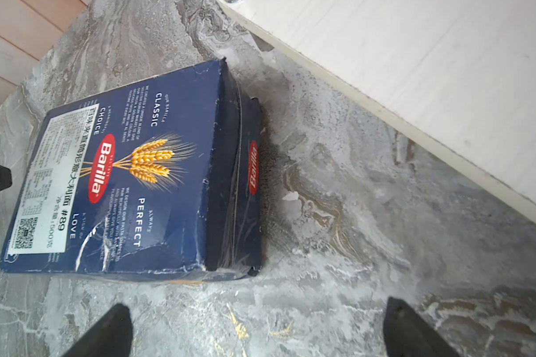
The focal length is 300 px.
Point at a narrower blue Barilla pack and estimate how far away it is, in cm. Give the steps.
Position in the image: (139, 200)
Edge pixels: (129, 85), (130, 280)
Size in the image = sqrt((130 - 129)^2 + (280 - 85)^2) = 195 px
Physical size: about 14.2 cm
Distance = focal length * physical size / size in the image = 300 * 14.2 / 195 = 21.8 cm
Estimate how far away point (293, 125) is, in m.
0.251
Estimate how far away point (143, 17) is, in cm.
41.0
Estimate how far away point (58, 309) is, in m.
0.297
